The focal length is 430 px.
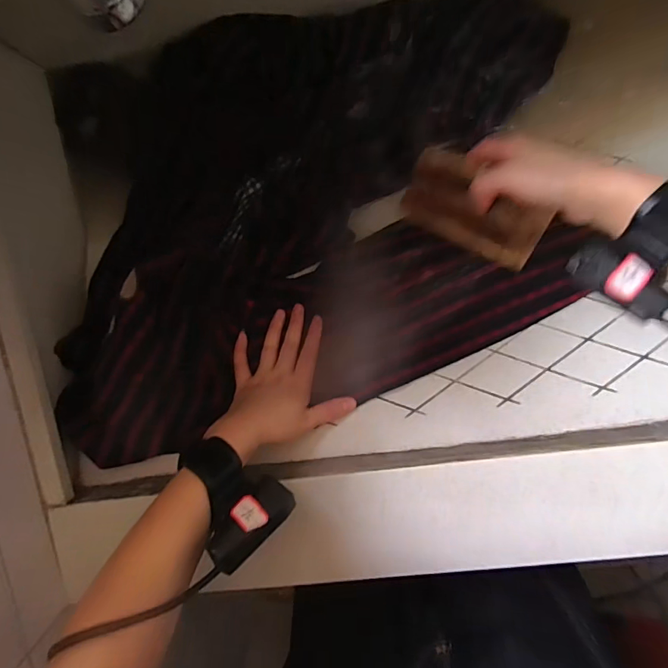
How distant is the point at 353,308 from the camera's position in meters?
0.458

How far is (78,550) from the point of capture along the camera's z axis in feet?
1.406

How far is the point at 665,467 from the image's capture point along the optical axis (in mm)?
367

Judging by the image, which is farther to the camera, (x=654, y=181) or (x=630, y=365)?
(x=630, y=365)

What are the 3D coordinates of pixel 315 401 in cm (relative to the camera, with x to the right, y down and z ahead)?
(-1.9, 6.7, 43.0)

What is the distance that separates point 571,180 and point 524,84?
0.224 metres

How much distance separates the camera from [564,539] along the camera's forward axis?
38.5cm

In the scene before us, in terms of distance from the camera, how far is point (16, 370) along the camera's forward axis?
0.383 meters

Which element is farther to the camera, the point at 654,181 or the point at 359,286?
the point at 359,286

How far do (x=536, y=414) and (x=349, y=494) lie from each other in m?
0.195

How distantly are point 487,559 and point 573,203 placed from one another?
313 millimetres

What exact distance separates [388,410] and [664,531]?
253 mm

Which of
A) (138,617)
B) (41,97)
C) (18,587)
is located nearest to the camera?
(138,617)

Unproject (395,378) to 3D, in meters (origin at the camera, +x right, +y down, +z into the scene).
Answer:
(0.062, 0.045, 0.437)

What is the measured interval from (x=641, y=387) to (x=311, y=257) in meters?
0.349

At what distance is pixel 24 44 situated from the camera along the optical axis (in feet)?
1.342

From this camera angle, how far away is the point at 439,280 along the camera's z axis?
1.511ft

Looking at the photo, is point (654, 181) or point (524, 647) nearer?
point (654, 181)

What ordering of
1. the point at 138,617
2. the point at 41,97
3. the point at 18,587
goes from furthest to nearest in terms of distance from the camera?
the point at 41,97 → the point at 18,587 → the point at 138,617

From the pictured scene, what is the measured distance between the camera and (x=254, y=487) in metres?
0.334

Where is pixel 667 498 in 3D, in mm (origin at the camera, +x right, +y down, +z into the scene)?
(282, 139, 372)

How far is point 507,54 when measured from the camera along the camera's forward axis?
18.07 inches

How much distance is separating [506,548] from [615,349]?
0.216 meters
